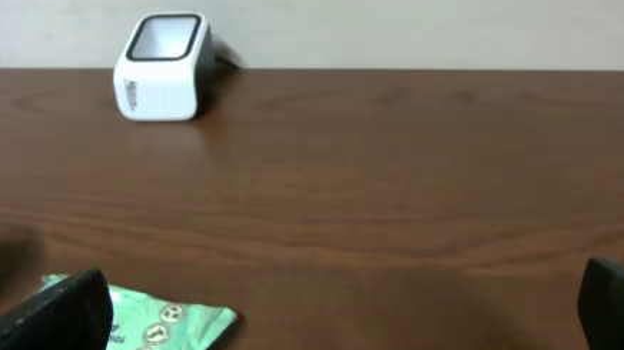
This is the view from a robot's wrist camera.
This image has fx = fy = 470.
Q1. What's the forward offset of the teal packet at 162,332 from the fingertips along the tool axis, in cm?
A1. 11.2 cm.

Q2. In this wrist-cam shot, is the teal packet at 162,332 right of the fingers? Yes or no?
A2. No.

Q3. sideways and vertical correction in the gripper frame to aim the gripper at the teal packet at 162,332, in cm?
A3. 9.6 cm to the left, 13.0 cm down.

